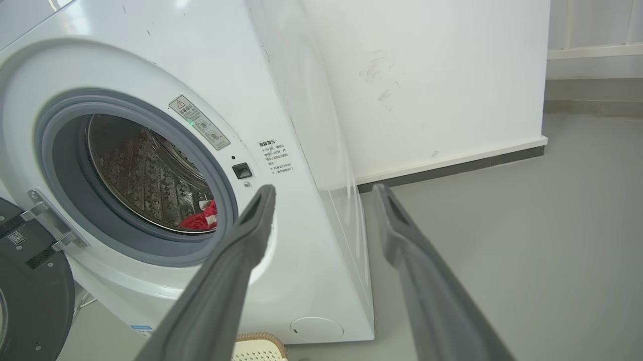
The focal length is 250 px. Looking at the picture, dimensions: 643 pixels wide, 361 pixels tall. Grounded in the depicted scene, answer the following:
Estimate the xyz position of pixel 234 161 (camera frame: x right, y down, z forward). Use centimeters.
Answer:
(-11.9, -2.2, 34.6)

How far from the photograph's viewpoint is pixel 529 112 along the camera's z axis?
813mm

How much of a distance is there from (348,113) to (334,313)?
25.34 inches

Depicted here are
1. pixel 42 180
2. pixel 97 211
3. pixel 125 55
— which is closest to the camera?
pixel 125 55

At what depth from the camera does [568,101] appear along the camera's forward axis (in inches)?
41.27

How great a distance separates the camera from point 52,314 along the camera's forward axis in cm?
42.9

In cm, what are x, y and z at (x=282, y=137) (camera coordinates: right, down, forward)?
(-4.4, -4.8, 29.8)

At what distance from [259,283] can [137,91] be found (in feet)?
1.18

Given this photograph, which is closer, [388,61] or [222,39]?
[222,39]

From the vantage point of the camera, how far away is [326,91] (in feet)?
2.18

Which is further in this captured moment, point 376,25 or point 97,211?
point 376,25

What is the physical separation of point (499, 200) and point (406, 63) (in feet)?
1.73

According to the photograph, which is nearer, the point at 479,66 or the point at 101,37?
the point at 101,37

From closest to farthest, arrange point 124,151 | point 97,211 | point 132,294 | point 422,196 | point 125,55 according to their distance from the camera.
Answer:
1. point 125,55
2. point 97,211
3. point 132,294
4. point 124,151
5. point 422,196

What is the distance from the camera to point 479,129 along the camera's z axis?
0.86 m

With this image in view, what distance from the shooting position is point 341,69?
2.667 feet

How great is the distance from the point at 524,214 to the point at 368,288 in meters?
0.52

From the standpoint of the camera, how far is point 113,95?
31.2 cm

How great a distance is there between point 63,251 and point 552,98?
1.76 m

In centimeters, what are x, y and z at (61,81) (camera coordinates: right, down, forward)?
(-33.8, -12.5, 30.8)

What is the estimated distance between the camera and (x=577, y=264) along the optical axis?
539 mm

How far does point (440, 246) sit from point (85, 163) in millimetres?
850

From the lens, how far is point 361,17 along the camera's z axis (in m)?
0.73
